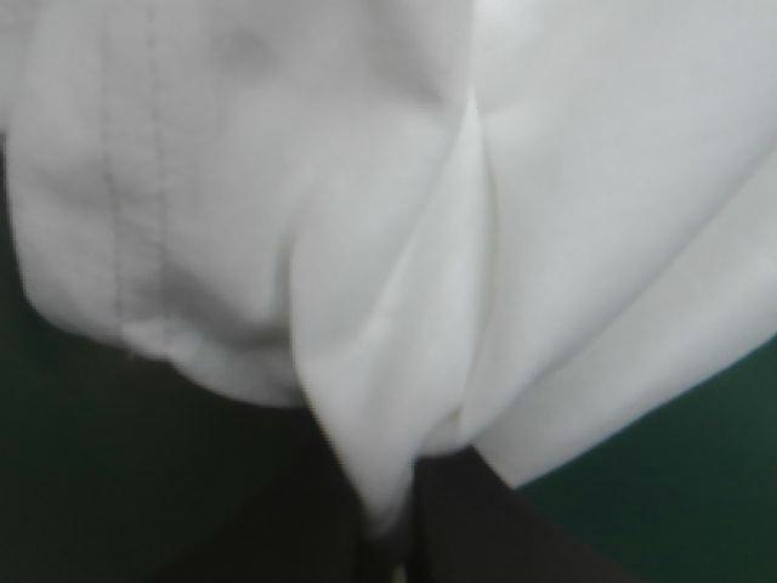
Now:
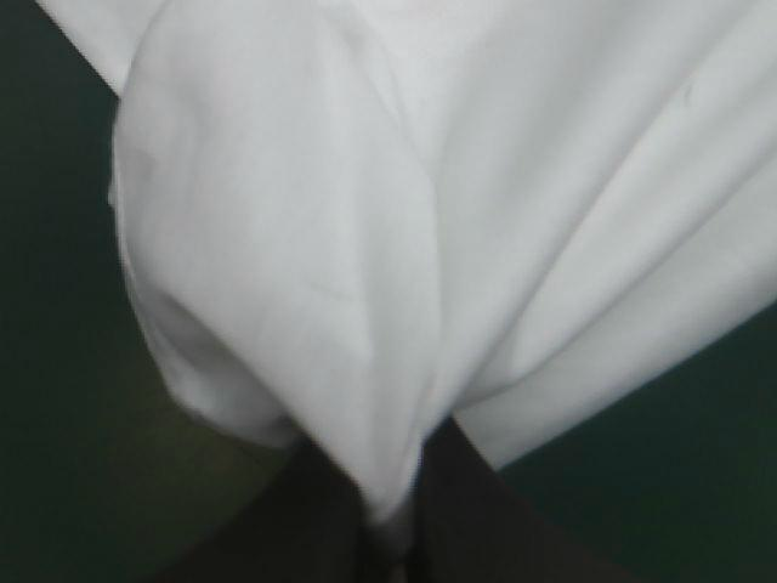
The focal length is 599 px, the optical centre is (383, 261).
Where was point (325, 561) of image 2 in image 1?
on the gripper
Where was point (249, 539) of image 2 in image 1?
on the gripper
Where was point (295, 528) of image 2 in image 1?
on the gripper
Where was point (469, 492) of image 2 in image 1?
on the gripper
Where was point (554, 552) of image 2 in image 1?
on the gripper
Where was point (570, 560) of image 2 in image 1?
on the gripper
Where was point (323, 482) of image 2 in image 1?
on the gripper
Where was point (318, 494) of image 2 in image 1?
on the gripper
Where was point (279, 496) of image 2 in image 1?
on the gripper
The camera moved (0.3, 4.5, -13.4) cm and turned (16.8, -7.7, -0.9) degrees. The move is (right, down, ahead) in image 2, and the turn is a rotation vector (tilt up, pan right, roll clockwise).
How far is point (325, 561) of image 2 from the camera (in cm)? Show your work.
Same point in image 1: it moves with the camera, so can't triangulate
Depth by eye ≈ 6.1 cm
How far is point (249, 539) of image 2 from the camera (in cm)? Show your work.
Same point in image 1: it moves with the camera, so can't triangulate
Depth by eye ≈ 6.6 cm
